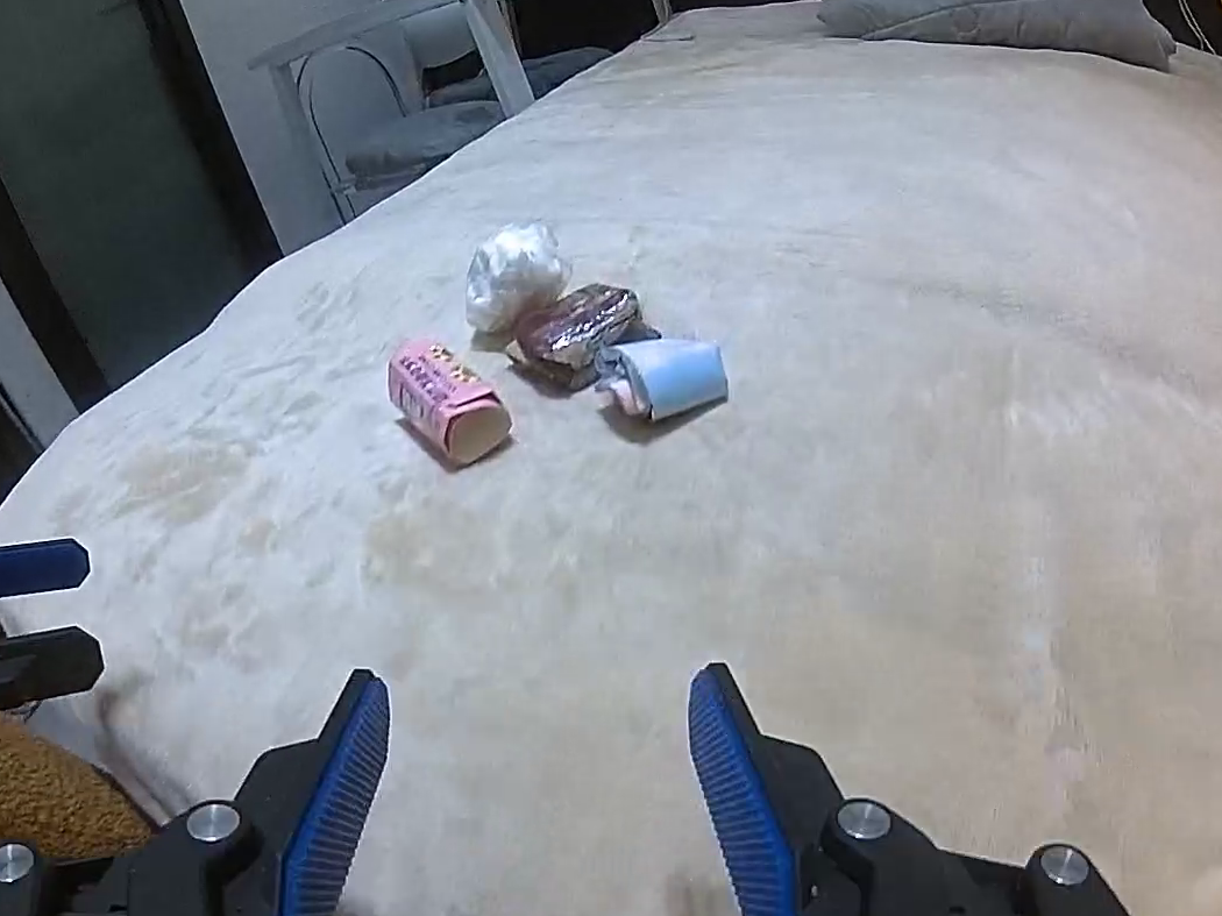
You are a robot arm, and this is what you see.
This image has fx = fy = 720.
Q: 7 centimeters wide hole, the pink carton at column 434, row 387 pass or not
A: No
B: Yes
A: B
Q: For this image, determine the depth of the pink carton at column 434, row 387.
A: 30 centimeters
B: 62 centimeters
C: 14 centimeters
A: A
